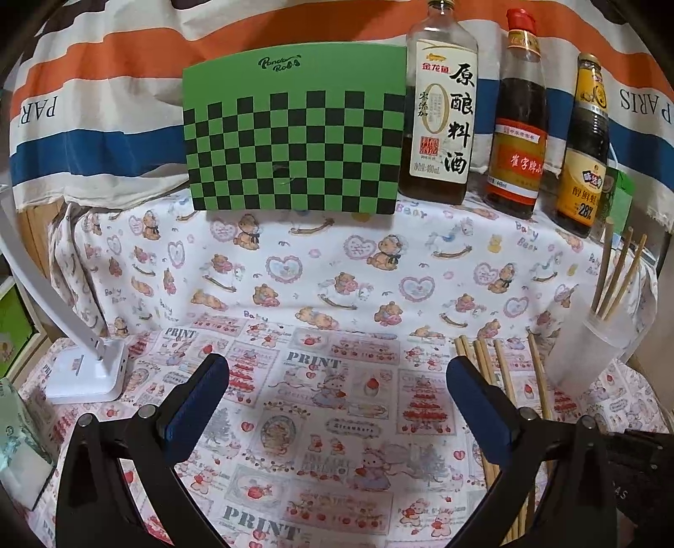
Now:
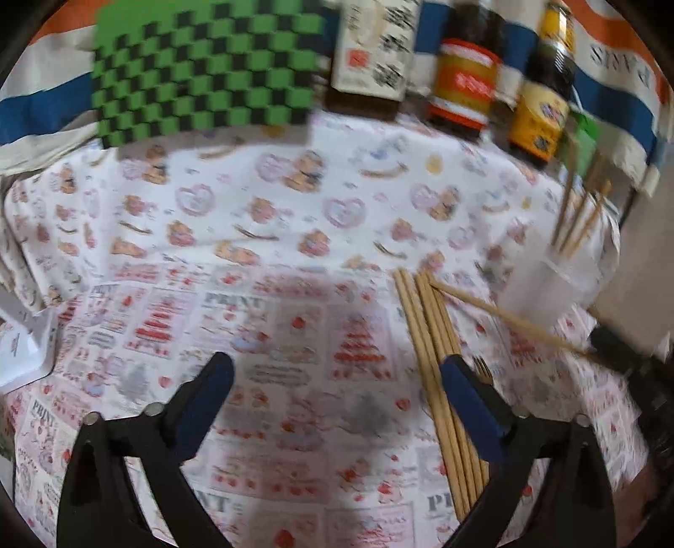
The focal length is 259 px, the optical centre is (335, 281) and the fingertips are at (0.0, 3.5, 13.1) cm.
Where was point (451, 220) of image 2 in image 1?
[507, 292]
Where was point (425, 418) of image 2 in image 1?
[476, 467]
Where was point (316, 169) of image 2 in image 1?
[396, 250]
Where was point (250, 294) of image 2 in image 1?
[329, 355]
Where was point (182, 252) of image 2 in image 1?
[264, 312]
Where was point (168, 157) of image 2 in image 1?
[261, 227]
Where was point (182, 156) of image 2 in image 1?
[275, 228]
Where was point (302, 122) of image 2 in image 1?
[388, 212]
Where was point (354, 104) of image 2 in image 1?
[424, 186]
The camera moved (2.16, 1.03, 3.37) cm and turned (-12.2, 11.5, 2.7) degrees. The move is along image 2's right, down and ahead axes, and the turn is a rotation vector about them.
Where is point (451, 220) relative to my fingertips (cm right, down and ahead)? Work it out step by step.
In image 1: (507, 292)
Lens distortion: too large to triangulate
Estimated depth ≈ 23.6 cm
Right of the camera ≈ 11.6 cm
Down from the camera ≈ -6.1 cm
From the fingertips = (right, down, depth) − fingertips = (11.6, -6.1, 23.6) − (0.0, 3.5, 13.1) = (11.6, -9.6, 10.5) cm
Would closing now pinch that exact spot? no
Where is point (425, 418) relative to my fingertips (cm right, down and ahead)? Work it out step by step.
In image 1: (476, 467)
Lens distortion: too large to triangulate
Estimated depth ≈ 15.8 cm
Right of the camera ≈ 6.4 cm
Down from the camera ≈ 9.8 cm
From the fingertips = (right, down, depth) − fingertips = (6.4, 9.8, 15.8) − (0.0, 3.5, 13.1) = (6.4, 6.3, 2.7) cm
Would closing now pinch that exact spot? no
